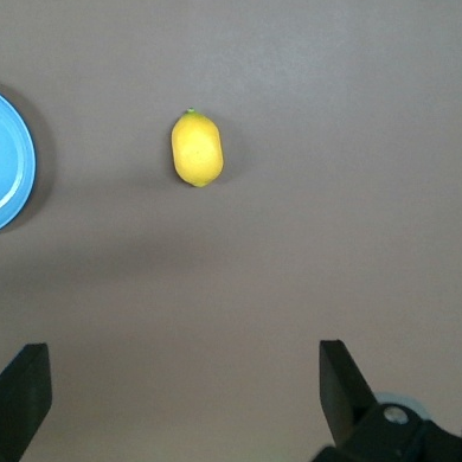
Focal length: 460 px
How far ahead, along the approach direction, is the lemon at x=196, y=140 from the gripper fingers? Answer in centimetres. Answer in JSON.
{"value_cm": 36.2}

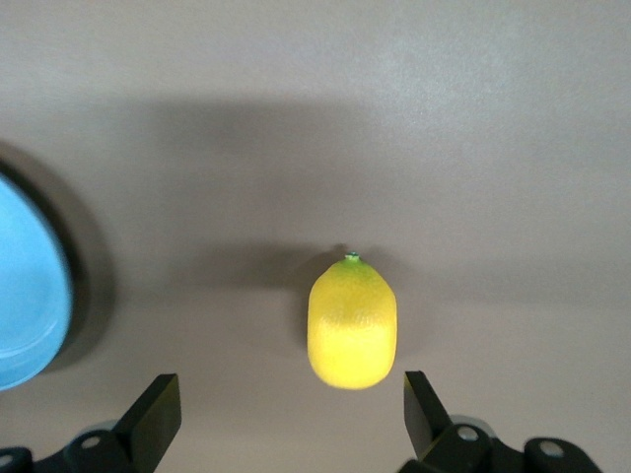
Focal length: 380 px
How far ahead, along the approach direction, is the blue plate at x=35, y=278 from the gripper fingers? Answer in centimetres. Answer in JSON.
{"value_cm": 11.7}

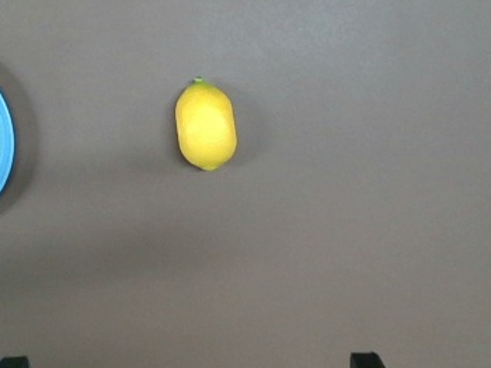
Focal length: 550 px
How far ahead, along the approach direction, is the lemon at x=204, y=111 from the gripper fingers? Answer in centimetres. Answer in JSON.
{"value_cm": 36.3}

